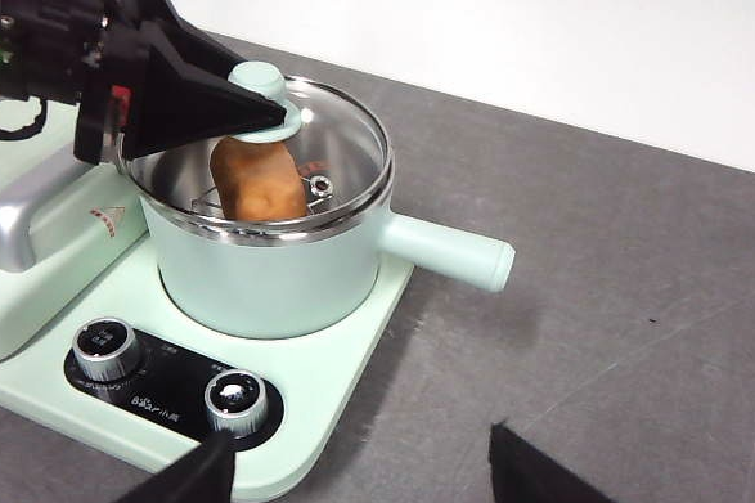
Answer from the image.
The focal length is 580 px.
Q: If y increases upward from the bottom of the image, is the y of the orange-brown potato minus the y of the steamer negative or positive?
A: positive
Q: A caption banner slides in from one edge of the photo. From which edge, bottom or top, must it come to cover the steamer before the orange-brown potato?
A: bottom
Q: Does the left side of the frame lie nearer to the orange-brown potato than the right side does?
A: yes
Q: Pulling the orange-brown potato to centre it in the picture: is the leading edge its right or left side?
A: right
